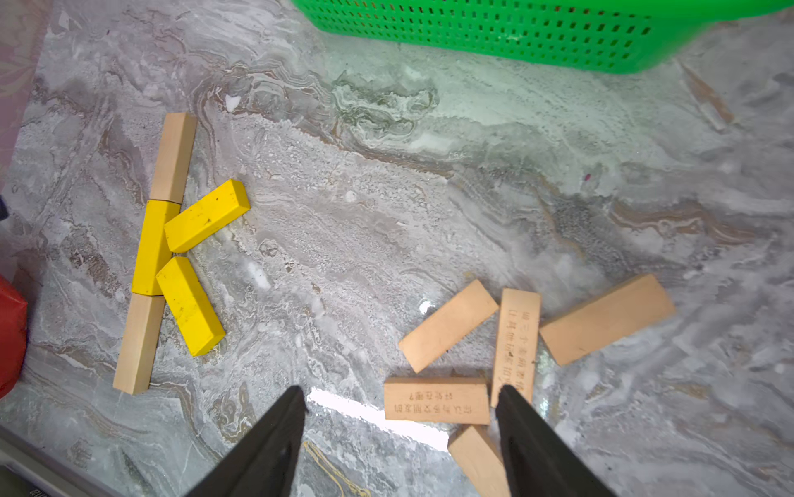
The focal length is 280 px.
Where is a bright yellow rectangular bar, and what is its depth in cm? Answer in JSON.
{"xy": [224, 204], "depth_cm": 26.6}
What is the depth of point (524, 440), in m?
0.075
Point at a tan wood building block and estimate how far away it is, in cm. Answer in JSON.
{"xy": [635, 304], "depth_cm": 17.2}
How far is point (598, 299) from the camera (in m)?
0.179
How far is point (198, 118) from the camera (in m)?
0.310
